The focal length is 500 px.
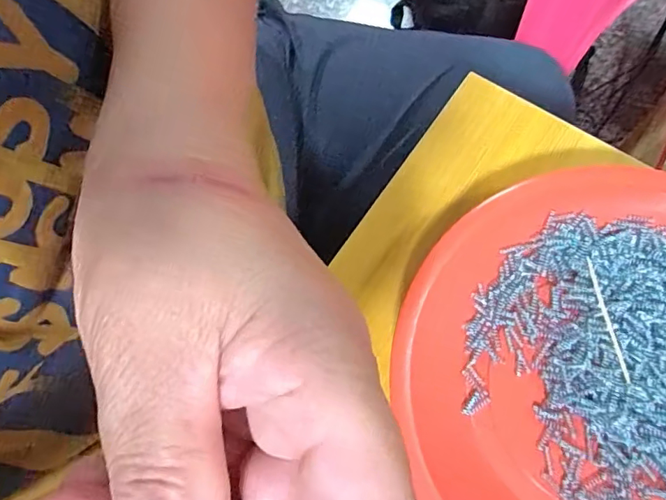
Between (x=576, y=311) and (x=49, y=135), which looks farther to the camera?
(x=576, y=311)

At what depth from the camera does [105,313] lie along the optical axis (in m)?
0.104

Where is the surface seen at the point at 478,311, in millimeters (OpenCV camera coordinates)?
(69, 29, 240)

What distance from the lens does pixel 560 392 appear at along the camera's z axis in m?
0.227

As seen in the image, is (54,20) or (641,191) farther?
(641,191)

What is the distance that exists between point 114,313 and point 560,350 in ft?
0.658

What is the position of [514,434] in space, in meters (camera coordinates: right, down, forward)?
(0.082, 0.083, 0.228)

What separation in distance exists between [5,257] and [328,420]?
0.402 feet

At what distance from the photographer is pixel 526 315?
9.41 inches

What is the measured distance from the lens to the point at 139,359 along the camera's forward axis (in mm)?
102

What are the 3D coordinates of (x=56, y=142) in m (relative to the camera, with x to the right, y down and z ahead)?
(-0.089, -0.035, 0.162)

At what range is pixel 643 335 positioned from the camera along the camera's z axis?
227mm

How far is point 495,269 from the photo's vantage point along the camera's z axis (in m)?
0.241

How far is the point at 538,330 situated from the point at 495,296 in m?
0.025

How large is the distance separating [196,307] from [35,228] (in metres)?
0.092

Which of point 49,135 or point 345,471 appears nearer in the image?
point 345,471

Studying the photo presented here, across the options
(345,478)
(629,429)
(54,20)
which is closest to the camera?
(345,478)

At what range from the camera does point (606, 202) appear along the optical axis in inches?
9.35

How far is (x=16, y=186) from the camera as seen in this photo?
0.500 feet

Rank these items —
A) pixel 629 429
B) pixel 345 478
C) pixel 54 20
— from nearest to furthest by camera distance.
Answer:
1. pixel 345 478
2. pixel 54 20
3. pixel 629 429

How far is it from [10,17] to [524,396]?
240 millimetres

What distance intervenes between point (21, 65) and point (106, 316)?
0.091 m

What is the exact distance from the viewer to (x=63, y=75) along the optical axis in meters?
0.157
